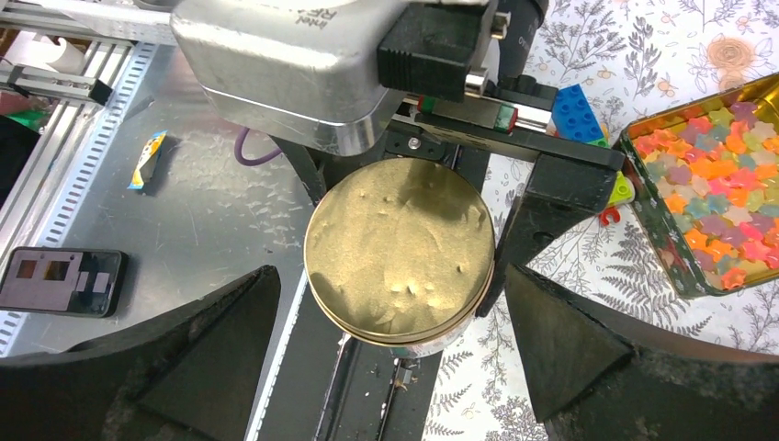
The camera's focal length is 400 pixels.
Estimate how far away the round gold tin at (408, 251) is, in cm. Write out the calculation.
True size ≈ 8.0 cm
Edges: (304, 251), (493, 251)
Size in pixels = 493 − 304 = 189 px
Depth = focal length × true size ÷ size in pixels = 400 × 8.0 ÷ 189 = 16.9 cm
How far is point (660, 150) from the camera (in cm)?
40.2
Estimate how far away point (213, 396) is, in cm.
9.7
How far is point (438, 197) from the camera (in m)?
0.173
